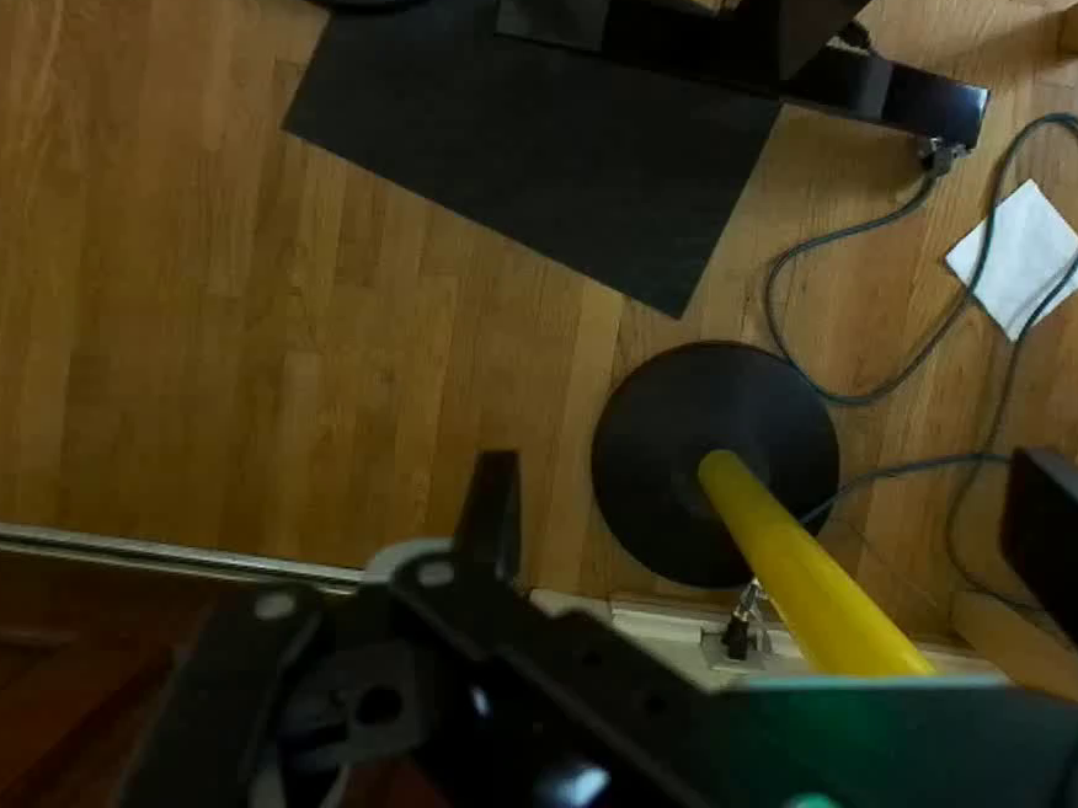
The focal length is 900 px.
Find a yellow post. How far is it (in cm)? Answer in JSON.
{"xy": [879, 643], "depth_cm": 64.0}
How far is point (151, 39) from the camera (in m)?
1.129
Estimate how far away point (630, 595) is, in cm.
122.5
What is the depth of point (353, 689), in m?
0.112
